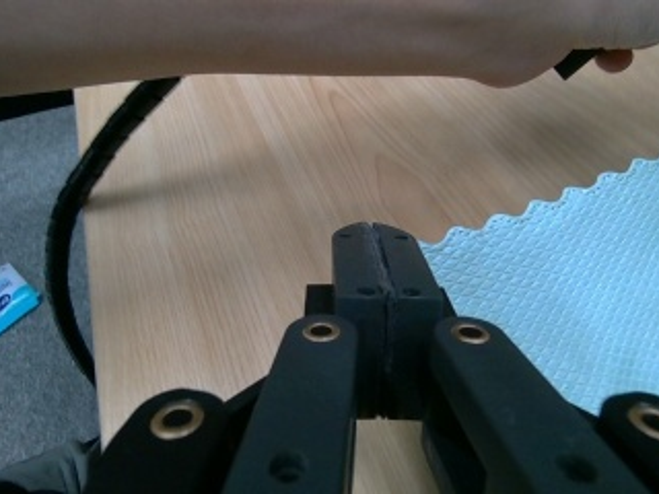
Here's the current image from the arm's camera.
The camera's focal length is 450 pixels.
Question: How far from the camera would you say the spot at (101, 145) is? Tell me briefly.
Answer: The distance from the camera to the spot at (101, 145) is 7.4 in.

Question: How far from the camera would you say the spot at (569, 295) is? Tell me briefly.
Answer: The distance from the camera to the spot at (569, 295) is 6.5 in.

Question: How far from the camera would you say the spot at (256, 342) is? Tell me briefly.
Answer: The distance from the camera to the spot at (256, 342) is 6.4 in.

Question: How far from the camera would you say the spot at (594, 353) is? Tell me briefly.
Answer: The distance from the camera to the spot at (594, 353) is 6.0 in.

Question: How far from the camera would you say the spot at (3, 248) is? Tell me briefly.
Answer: The distance from the camera to the spot at (3, 248) is 40.4 in.

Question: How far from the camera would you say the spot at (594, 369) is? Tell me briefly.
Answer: The distance from the camera to the spot at (594, 369) is 5.9 in.

